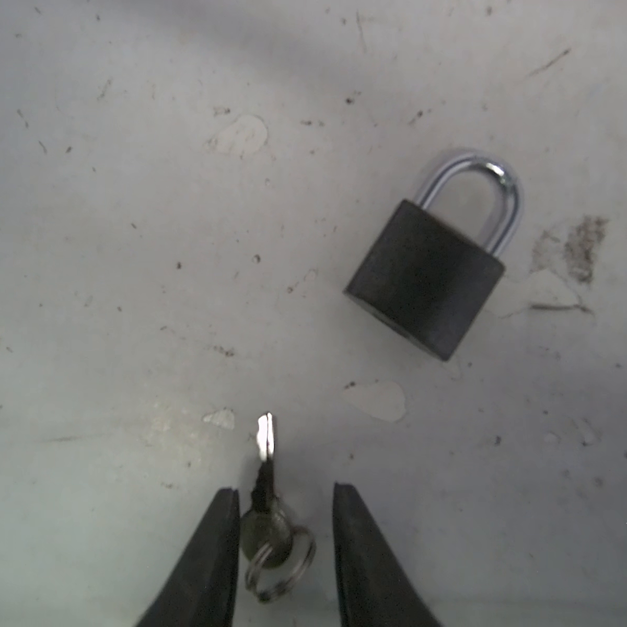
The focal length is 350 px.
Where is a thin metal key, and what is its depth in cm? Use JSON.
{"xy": [269, 534], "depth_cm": 9.8}
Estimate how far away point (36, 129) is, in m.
0.11
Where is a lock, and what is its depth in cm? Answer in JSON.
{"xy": [426, 277], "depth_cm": 9.0}
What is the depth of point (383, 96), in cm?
10.5
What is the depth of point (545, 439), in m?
0.10
